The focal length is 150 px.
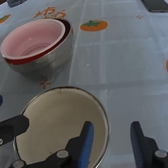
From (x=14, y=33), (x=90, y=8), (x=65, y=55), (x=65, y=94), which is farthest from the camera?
(x=90, y=8)

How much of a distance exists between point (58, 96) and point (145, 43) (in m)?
0.192

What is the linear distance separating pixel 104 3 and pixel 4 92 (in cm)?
36.5

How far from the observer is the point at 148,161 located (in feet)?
0.226

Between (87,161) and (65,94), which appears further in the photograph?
(65,94)

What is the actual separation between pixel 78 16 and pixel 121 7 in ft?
0.393

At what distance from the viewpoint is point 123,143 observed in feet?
0.531

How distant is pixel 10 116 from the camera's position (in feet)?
0.732

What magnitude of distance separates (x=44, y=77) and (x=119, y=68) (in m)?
0.129

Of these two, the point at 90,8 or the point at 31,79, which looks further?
the point at 90,8

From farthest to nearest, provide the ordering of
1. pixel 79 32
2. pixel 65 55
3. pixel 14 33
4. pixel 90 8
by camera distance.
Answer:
pixel 90 8 > pixel 79 32 > pixel 14 33 > pixel 65 55

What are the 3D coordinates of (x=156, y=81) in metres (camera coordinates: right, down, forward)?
(0.106, -0.004, 0.203)

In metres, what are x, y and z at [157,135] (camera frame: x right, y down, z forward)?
(0.086, 0.063, 0.157)

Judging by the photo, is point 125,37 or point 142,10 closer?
point 125,37

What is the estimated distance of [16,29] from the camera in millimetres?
257

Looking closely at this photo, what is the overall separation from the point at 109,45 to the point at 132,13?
0.489ft

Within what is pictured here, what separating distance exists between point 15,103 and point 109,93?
0.160 metres

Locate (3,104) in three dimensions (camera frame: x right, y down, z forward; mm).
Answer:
(-148, 34, 242)

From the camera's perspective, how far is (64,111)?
0.597 feet

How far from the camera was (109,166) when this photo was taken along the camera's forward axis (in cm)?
14.9

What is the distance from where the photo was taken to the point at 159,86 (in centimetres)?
19.6

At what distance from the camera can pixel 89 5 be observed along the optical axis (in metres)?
0.414

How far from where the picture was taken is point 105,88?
0.707ft
